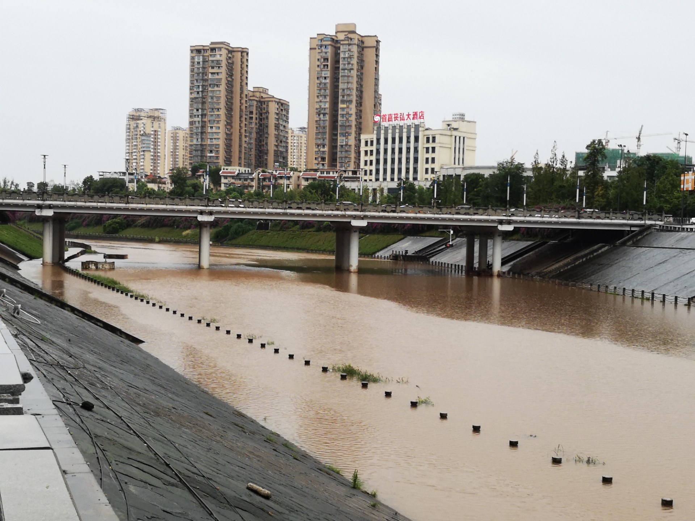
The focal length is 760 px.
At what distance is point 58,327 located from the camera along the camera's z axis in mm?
25375

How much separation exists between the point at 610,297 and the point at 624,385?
37356mm

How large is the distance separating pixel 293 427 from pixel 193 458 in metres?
8.04

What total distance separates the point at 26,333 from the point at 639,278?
199 feet

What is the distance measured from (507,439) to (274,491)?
9.49 metres

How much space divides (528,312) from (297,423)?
3333 cm

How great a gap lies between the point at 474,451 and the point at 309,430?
14.2 ft

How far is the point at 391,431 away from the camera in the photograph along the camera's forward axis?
20375mm

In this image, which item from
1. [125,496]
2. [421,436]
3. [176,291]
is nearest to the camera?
[125,496]

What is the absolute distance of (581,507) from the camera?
1538 centimetres

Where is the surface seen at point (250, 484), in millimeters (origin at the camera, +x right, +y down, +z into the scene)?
(-1469, 3384, 11469)

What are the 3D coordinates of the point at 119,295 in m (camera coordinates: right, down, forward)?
(-15.47, 2.34, 51.44)

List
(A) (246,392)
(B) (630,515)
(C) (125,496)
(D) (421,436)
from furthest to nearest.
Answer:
(A) (246,392), (D) (421,436), (B) (630,515), (C) (125,496)

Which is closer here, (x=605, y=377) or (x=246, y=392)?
(x=246, y=392)

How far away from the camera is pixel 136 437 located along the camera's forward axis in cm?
1210

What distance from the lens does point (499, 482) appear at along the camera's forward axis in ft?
54.5

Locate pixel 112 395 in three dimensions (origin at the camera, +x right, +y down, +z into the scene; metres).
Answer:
(-4.83, 2.77, 15.58)

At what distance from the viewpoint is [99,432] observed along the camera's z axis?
11094 millimetres

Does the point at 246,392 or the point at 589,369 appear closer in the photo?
the point at 246,392

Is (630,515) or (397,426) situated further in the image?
(397,426)

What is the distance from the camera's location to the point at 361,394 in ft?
80.3

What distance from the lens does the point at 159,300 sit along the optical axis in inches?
1941

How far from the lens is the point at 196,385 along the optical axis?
78.5 ft
